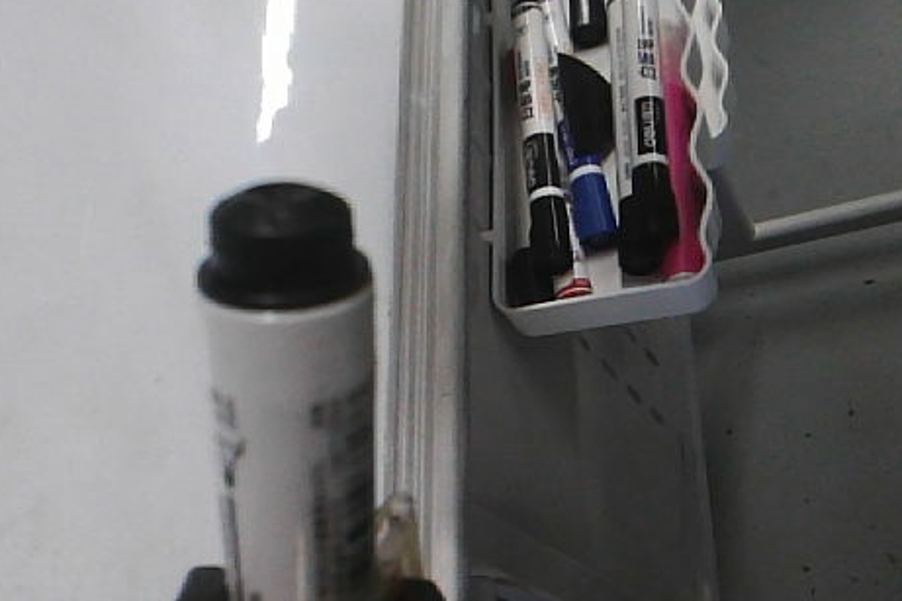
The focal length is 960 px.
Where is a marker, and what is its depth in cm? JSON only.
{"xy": [282, 277], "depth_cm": 7.9}
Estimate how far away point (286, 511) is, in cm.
8.9
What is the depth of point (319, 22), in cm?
27.0
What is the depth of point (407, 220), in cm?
25.7
